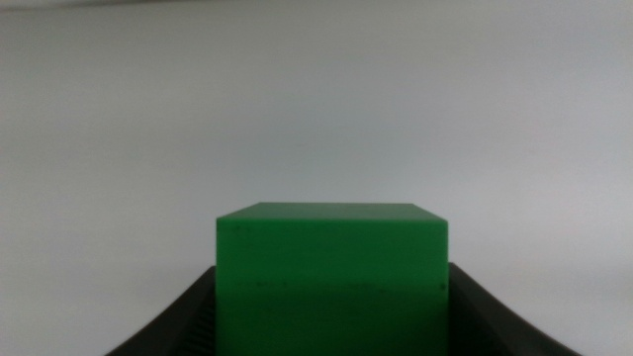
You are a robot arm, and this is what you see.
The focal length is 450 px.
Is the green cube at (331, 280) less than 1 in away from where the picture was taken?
No.

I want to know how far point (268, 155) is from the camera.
From the lens, point (268, 155) is about 288 mm away.

